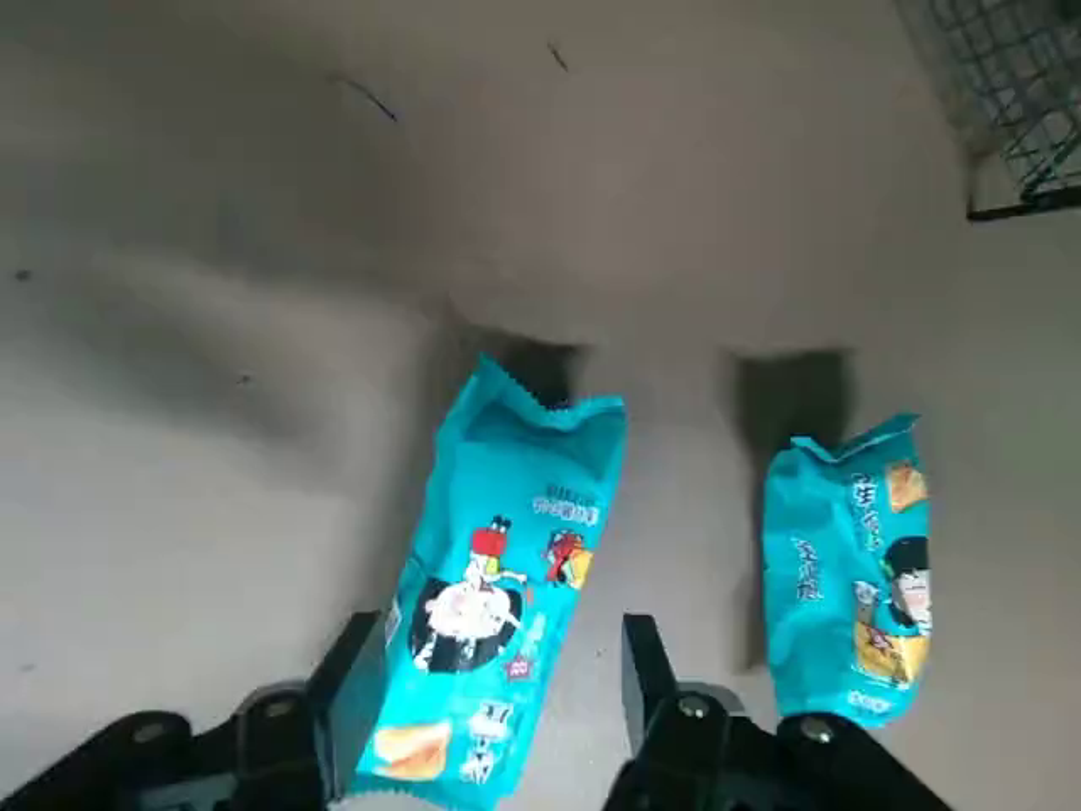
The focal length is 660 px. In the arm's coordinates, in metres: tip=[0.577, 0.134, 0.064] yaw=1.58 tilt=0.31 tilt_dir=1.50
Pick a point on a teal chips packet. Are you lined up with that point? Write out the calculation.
Teal chips packet: at (499, 593)
Where the gripper would land: (495, 616)
Gap right in the picture ≈ 0.001 m
Gap up in the picture ≈ 0.005 m
Picture right, in the arm's axes = (cos(yaw), sin(yaw)) = (cos(1.58), sin(1.58)) = (-0.009, 1.000)
Picture up, in the arm's axes = (-sin(yaw), cos(yaw)) = (-1.000, -0.009)
Move = gap right × picture right + gap up × picture up = 0.001 × (-0.009, 1.000) + 0.005 × (-1.000, -0.009) = (-0.005, 0.001) m
New position = tip + move = (0.577, 0.134) + (-0.005, 0.001) = (0.572, 0.135) m
Distance to move = √((-0.005)² + 0.001²) = 0.005 m
Lined up (within 0.02 m)? 0.005 < 0.02, so yes
